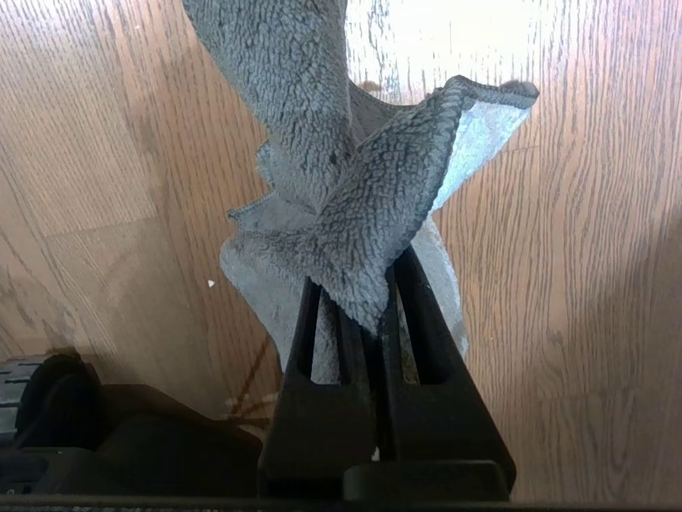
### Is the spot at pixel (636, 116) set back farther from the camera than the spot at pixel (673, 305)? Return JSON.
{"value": false}

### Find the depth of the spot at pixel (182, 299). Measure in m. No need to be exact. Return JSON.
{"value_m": 0.49}

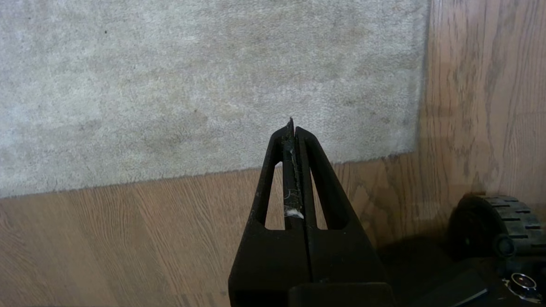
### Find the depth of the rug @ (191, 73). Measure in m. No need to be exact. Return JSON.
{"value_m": 0.44}

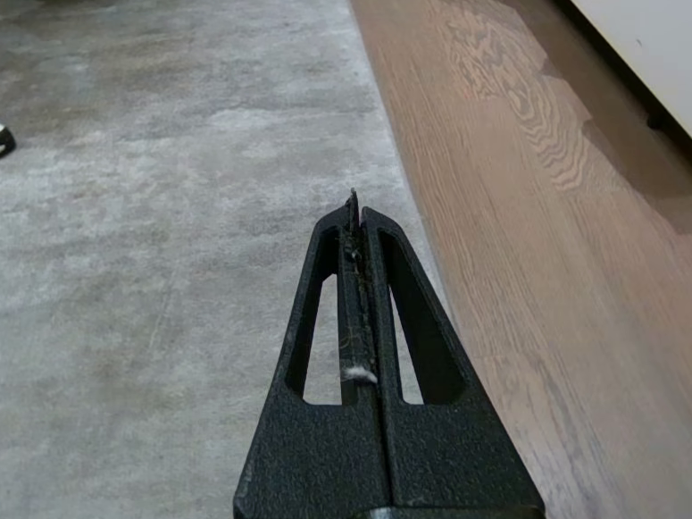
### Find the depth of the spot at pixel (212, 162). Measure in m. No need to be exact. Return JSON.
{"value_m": 1.15}

